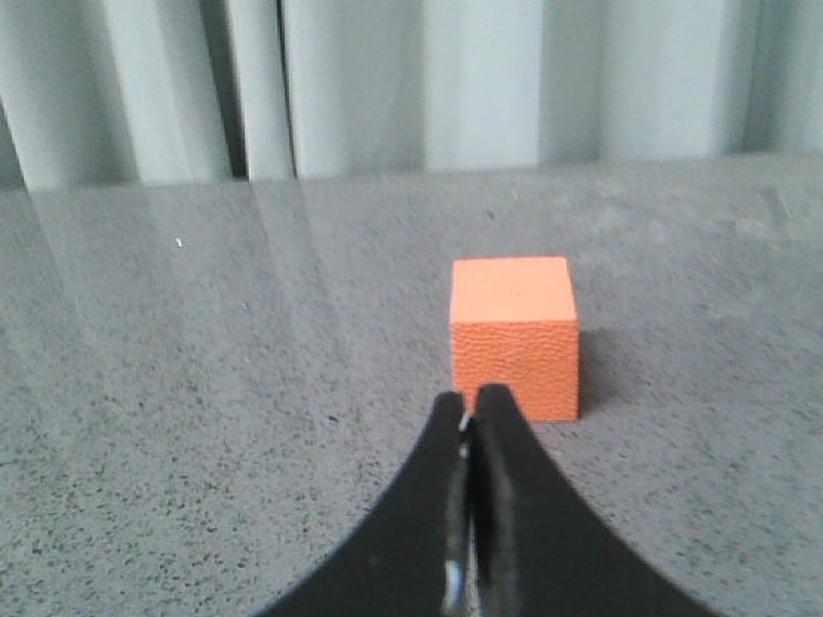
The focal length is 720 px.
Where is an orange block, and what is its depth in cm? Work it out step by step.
Position in the image: (515, 327)
Edges: (451, 338), (577, 338)
Size in pixels = 577 - 451 = 126 px
Physical size ~ 5.9 cm
Distance from the camera = focal length * physical size / size in pixels = 720 * 5.9 / 126 = 33.7 cm
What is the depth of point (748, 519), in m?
0.302
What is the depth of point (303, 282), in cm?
52.3
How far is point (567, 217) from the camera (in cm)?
59.3
